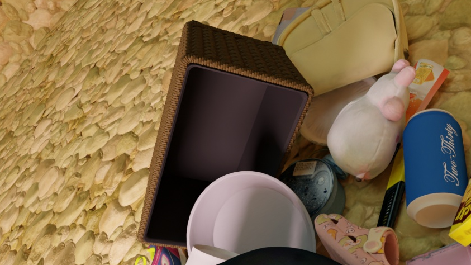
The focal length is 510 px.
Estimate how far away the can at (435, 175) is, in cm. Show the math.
Edge pixels: (431, 109), (439, 228)
Physical span ≈ 15.7 cm
Apparent span = sqrt((439 - 431)^2 + (228 - 109)^2) = 119 px
Depth = focal length * physical span / apparent span = 510 * 15.7 / 119 = 67.3 cm
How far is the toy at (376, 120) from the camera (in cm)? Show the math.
Edge pixels: (403, 59), (346, 173)
Physical span ≈ 18.2 cm
Apparent span = sqrt((403 - 346)^2 + (173 - 59)^2) = 127 px
Depth = focal length * physical span / apparent span = 510 * 18.2 / 127 = 73.1 cm
